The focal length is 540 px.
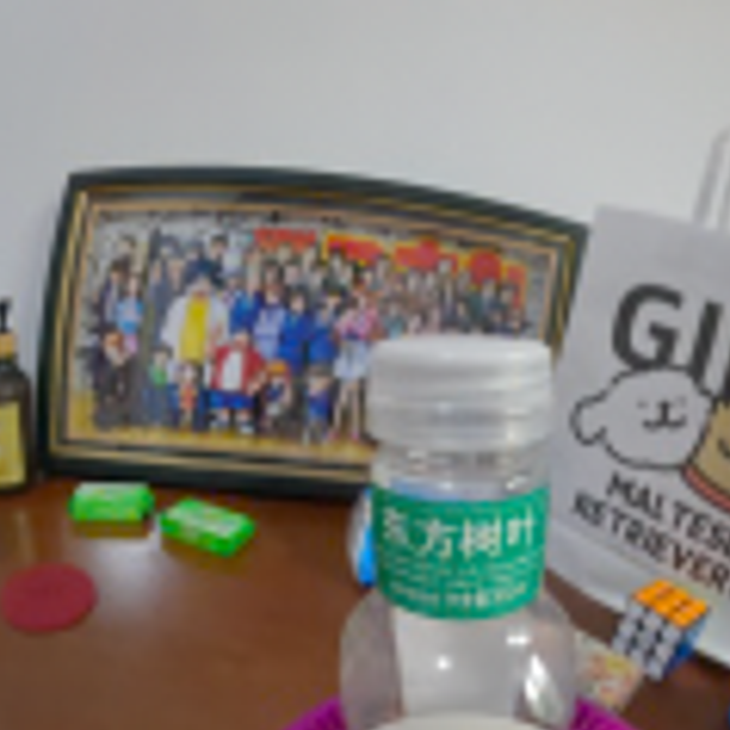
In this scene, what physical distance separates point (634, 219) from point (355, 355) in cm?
30.5

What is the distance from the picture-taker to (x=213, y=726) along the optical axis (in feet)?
0.823

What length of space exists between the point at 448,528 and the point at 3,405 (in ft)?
1.780

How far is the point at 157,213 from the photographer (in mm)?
559

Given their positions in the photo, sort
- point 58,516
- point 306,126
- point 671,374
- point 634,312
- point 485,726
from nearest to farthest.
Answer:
point 485,726
point 671,374
point 634,312
point 58,516
point 306,126

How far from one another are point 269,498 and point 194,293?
23.3 centimetres

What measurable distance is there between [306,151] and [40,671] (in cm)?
57.4

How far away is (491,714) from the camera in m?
0.081

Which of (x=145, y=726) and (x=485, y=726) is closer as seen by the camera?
(x=485, y=726)

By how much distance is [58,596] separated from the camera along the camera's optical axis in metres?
0.342

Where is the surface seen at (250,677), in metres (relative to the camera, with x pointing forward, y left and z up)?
(0.297, 0.081, -0.191)

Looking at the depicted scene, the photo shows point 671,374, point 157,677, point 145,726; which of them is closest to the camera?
point 145,726

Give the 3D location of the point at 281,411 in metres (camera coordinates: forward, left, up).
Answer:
(0.563, 0.088, -0.046)

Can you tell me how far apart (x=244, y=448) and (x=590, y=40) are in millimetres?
688

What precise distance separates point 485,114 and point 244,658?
62.8 cm

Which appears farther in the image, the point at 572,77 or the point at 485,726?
the point at 572,77

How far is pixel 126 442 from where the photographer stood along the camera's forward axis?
55.7 centimetres

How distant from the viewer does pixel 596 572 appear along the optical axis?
0.422 metres

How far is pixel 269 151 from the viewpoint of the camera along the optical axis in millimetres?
605

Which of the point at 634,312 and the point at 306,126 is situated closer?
the point at 634,312

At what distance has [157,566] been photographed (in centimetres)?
41.0

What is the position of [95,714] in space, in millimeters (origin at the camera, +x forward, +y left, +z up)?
(240, 172, -188)

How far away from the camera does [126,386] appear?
21.84 inches
